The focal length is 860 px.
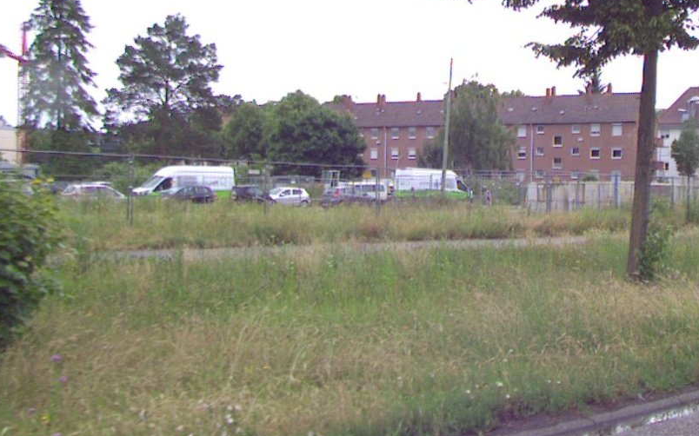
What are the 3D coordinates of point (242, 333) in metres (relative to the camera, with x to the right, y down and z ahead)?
(-1.02, 1.07, 8.53)

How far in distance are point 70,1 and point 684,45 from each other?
6770 centimetres

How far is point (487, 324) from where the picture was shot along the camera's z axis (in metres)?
7.74

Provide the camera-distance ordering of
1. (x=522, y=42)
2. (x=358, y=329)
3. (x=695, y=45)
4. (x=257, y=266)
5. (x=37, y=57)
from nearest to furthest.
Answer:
(x=358, y=329)
(x=257, y=266)
(x=695, y=45)
(x=522, y=42)
(x=37, y=57)

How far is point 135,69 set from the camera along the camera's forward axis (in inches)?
3156

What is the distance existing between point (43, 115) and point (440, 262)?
70.0m

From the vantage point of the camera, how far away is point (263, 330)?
8105mm

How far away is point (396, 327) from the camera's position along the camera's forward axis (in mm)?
8897

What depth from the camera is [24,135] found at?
247ft

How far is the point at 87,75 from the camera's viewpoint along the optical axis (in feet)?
254

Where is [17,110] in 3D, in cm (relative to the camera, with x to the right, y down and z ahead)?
(-2809, -889, 7667)

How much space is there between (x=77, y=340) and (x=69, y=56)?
237 ft

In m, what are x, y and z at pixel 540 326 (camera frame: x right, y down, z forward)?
(1.75, 0.95, 7.78)

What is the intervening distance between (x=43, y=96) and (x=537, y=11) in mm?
68008

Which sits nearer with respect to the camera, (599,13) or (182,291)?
(182,291)

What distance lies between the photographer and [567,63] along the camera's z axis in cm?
1521

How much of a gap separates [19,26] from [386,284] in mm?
71751

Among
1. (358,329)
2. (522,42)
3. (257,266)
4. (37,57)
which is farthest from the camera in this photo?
(37,57)

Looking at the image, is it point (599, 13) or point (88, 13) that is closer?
point (599, 13)

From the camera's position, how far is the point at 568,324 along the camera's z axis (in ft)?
25.6

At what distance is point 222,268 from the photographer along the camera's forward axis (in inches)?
494

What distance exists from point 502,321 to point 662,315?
178 centimetres

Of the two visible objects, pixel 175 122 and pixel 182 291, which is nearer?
pixel 182 291
